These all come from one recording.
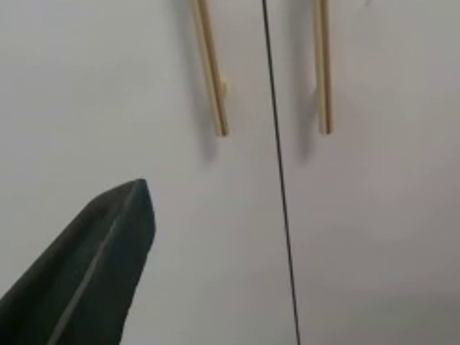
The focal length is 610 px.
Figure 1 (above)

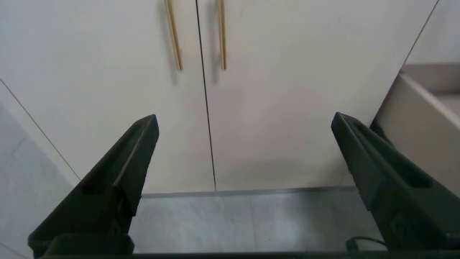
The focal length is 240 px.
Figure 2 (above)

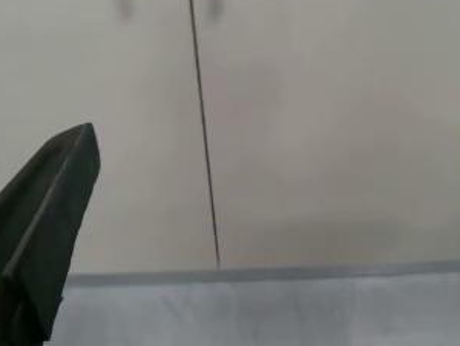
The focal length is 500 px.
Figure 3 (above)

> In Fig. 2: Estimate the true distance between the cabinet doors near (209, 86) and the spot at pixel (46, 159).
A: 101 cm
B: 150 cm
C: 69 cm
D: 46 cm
D
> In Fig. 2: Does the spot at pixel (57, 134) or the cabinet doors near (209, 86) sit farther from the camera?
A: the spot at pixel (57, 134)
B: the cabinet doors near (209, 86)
A
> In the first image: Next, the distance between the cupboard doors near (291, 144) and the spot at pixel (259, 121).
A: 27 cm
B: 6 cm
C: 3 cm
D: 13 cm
C
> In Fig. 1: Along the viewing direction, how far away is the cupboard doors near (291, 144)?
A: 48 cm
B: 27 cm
A
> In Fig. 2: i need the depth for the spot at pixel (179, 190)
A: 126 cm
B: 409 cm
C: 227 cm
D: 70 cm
D
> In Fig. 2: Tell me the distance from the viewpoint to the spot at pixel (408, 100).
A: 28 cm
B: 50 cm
B
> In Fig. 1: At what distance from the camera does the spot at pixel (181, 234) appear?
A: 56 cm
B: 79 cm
A
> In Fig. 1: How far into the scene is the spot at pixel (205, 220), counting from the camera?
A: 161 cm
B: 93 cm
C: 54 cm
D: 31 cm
C
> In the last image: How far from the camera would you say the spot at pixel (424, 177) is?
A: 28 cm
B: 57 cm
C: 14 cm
B
